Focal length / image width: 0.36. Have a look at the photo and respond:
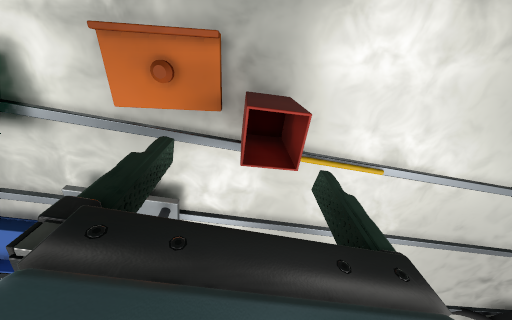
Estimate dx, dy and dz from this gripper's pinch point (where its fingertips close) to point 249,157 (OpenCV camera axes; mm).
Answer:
(-2, -8, 91)

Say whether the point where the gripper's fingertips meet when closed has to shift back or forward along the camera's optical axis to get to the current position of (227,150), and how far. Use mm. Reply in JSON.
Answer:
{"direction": "forward", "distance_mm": 183}

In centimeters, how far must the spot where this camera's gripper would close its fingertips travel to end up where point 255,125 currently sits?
17.4

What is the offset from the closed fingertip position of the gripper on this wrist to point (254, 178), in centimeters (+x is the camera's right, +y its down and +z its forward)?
(0.3, 2.9, 21.0)

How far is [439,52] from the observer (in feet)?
0.937

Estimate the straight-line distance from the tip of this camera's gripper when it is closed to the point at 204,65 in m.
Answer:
0.182

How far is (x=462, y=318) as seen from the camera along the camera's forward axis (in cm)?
63.0

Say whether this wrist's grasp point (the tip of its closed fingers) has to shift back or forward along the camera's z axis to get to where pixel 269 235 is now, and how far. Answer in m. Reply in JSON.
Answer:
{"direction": "back", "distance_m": 0.087}

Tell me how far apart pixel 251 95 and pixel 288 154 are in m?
0.092

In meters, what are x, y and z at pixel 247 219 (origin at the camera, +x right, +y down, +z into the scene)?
(-0.017, 0.118, 0.396)

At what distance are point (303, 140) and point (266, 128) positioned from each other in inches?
4.41

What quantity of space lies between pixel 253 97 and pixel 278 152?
78 mm

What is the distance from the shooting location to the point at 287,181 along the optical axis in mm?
369

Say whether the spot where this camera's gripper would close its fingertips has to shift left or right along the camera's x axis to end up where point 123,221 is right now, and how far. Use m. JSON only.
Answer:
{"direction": "left", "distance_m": 0.032}

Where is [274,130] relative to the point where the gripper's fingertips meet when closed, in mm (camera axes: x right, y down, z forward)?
(36, -52, 169)

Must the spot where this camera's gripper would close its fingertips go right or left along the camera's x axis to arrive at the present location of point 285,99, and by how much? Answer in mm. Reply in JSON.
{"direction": "right", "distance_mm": 46}

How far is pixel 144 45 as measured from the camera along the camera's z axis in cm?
25.1

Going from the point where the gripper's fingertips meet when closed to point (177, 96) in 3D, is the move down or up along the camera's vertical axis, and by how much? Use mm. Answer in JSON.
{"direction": "up", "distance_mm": 93}

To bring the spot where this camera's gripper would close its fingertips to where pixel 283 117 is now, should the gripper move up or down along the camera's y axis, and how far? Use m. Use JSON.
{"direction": "up", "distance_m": 0.071}

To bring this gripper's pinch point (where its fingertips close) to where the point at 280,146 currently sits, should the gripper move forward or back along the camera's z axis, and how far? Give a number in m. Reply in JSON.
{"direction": "forward", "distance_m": 0.138}
